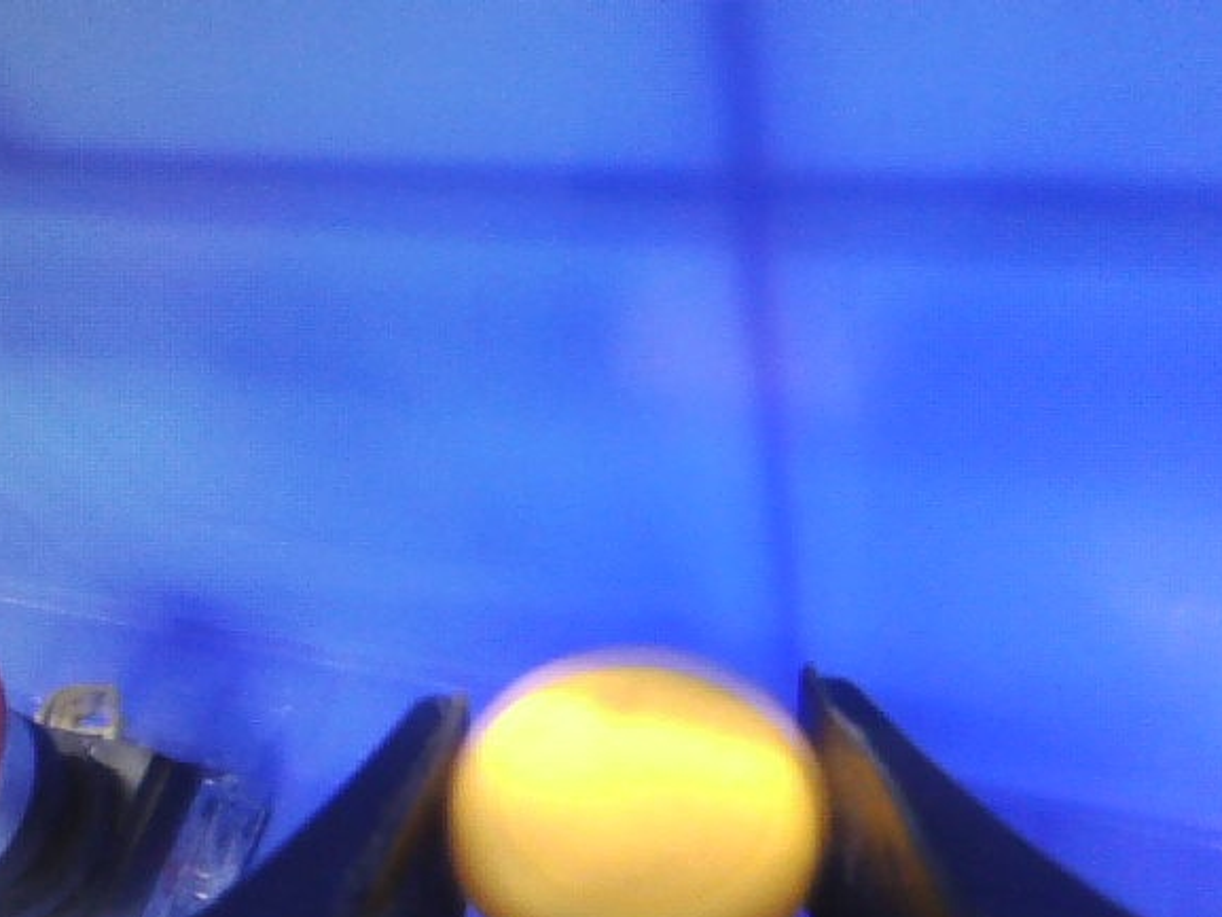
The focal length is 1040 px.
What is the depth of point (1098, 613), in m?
0.127
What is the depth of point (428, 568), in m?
0.167
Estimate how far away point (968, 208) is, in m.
0.081
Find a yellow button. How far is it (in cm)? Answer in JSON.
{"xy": [642, 814], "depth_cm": 8.8}
